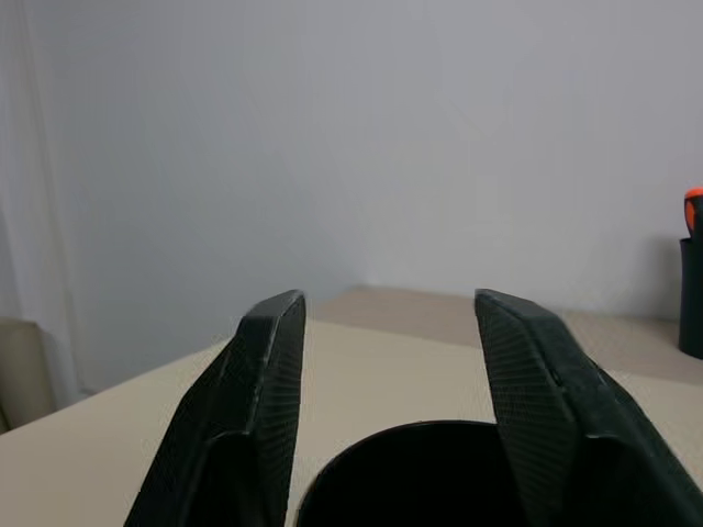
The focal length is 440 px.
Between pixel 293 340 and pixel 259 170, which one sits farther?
pixel 259 170

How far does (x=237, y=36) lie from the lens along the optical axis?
0.737 m

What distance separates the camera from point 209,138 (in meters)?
0.800

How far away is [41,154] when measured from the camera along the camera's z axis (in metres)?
0.942

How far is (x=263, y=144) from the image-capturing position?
767 millimetres

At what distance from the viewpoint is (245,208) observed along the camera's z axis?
806mm

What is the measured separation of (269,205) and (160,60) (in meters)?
0.347

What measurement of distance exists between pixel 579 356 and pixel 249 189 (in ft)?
2.551

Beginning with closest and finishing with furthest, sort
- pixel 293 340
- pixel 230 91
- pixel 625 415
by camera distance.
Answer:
pixel 625 415 < pixel 293 340 < pixel 230 91

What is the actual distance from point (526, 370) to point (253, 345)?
0.045 meters

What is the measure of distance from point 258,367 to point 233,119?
2.583ft

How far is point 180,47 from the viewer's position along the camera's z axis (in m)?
0.781

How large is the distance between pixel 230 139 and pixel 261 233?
0.587 feet

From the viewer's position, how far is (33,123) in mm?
924

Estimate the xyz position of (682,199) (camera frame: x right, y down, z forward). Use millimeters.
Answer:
(396, -80, 516)

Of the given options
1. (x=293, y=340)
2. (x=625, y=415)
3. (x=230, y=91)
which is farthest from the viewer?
(x=230, y=91)

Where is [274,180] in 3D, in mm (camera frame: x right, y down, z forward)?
(-141, -152, 775)

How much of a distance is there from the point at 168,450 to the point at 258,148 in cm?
76.2

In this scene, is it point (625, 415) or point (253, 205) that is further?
point (253, 205)

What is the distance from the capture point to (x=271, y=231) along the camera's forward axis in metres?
0.800

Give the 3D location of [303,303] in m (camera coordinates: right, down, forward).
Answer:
(-0.011, 0.009, 0.099)

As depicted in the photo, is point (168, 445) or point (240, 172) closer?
point (168, 445)

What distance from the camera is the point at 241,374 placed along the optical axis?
65 millimetres
